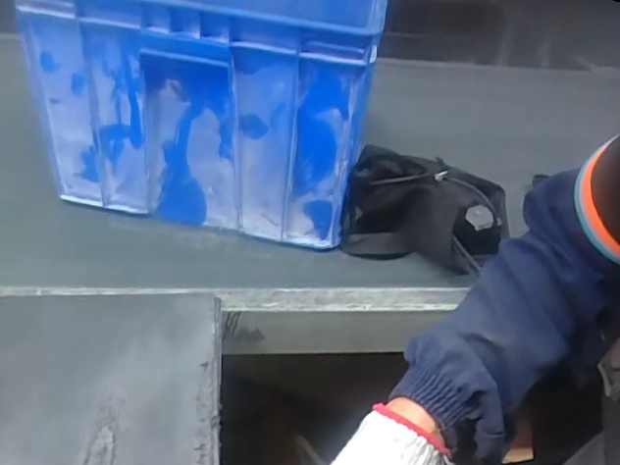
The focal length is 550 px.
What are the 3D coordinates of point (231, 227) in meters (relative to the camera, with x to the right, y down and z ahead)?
(-0.098, -0.007, 0.680)

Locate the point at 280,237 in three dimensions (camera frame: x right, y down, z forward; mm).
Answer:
(-37, 7, 672)

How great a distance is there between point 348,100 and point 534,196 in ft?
0.736

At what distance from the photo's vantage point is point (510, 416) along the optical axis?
13.92 inches

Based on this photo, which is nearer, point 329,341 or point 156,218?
point 329,341

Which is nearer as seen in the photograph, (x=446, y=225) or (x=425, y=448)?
(x=425, y=448)

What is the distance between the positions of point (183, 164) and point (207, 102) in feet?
0.326

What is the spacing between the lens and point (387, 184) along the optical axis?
63.5 cm

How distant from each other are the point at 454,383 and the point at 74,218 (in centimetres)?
52.5

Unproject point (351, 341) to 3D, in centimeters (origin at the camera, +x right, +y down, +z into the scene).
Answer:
(4.8, 12.6, 63.0)

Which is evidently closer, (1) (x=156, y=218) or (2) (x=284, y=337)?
(2) (x=284, y=337)

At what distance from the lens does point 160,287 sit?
0.607m

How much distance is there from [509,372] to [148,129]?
0.456m

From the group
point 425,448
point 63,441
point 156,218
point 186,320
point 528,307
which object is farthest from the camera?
point 156,218

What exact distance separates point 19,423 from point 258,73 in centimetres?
37.5

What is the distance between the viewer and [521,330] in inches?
13.83

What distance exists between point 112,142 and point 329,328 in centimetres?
32.9

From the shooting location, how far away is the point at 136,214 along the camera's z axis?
0.689 m

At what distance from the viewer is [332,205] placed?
636mm

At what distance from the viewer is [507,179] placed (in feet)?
2.673

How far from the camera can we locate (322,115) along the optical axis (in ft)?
1.830

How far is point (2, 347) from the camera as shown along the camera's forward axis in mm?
514

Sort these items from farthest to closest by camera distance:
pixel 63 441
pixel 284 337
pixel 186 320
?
1. pixel 284 337
2. pixel 186 320
3. pixel 63 441
